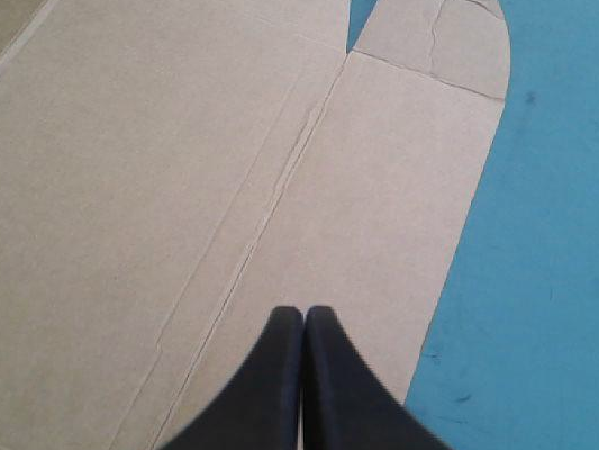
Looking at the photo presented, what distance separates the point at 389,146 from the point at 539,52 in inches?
4.83

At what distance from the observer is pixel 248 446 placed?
7.1 cm

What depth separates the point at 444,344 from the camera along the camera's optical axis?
0.904 ft

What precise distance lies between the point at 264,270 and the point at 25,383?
0.121 meters

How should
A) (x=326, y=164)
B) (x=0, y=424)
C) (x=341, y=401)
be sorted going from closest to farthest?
1. (x=341, y=401)
2. (x=0, y=424)
3. (x=326, y=164)

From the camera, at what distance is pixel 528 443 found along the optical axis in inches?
10.25

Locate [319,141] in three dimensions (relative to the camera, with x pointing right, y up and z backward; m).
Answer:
(0.012, 0.048, -0.317)

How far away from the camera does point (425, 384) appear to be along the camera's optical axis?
0.268 metres

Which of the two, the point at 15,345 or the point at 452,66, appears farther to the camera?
the point at 452,66

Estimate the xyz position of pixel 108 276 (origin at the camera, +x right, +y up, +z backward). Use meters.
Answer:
(-0.096, -0.026, -0.281)

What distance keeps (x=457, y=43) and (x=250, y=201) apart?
171 mm

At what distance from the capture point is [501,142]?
32.2 cm

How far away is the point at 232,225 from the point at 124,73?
0.119m

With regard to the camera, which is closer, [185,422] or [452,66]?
[185,422]

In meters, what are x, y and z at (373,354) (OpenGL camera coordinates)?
(0.036, -0.063, -0.272)

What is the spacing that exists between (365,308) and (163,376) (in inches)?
4.03

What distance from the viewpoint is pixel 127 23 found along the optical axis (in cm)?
34.3

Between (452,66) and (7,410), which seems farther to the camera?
(452,66)

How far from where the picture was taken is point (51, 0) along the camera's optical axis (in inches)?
13.66

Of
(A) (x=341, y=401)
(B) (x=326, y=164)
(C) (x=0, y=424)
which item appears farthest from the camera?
(B) (x=326, y=164)

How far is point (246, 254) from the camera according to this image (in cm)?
28.9

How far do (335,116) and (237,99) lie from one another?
59mm

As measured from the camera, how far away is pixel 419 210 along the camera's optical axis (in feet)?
0.994
